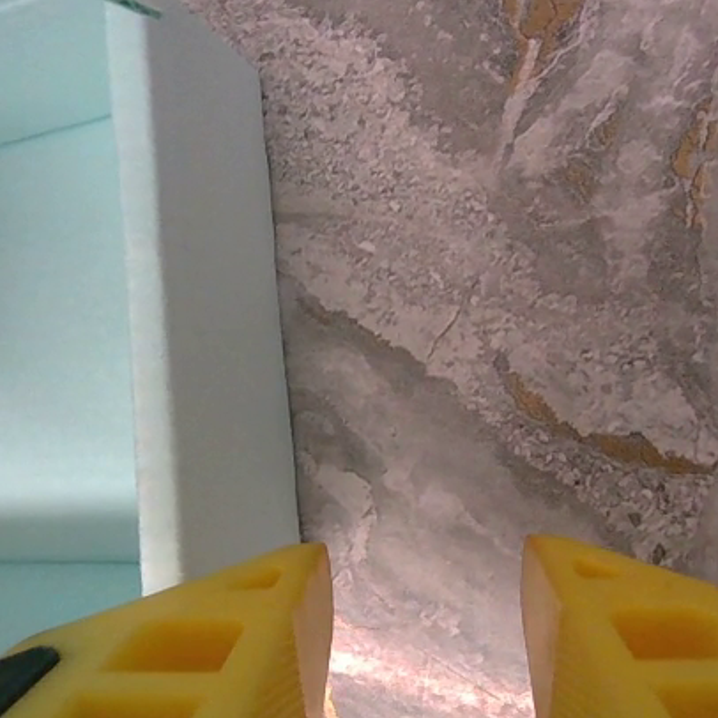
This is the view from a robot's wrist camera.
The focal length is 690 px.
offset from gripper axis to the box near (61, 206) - left by 8.3 cm / up by 2.7 cm
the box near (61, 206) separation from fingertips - 12.1 cm
